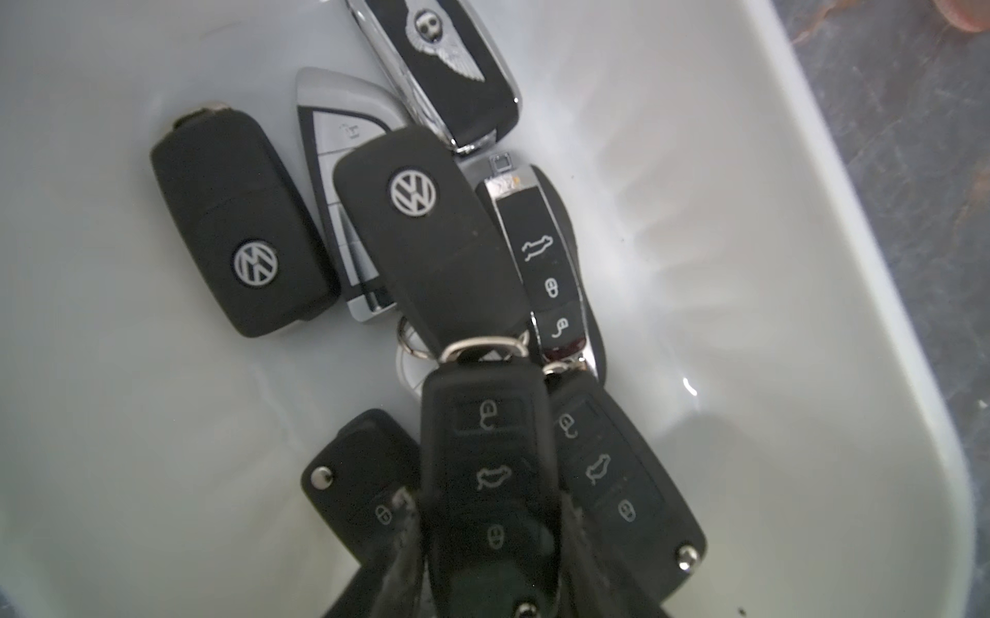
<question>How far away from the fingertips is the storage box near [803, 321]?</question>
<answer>9.9 cm</answer>
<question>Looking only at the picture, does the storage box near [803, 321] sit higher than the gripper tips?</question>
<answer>yes</answer>
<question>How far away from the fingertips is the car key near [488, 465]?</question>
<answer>2.0 cm</answer>
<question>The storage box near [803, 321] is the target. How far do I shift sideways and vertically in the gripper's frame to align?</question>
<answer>8.7 cm right, 4.3 cm up</answer>
